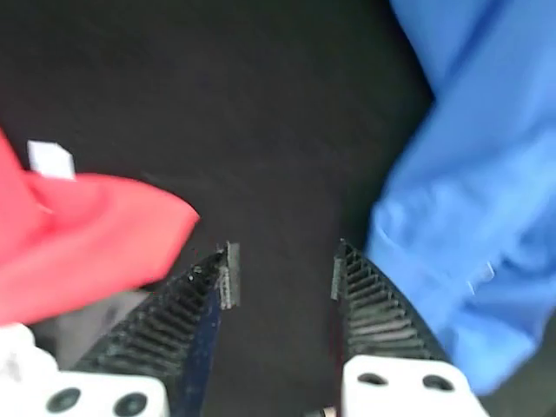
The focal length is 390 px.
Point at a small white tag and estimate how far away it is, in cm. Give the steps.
Location: (49, 158)
Edges: (49, 177), (52, 142)
Apparent span = √((52 - 49)² + (177 - 142)²) = 35 px
Real span ≈ 1.8 cm
Distance = focal length × real span / apparent span = 390 × 1.8 / 35 = 20.1 cm
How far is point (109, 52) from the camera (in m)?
0.186
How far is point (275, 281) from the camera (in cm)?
23.9
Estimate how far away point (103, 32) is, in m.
0.182
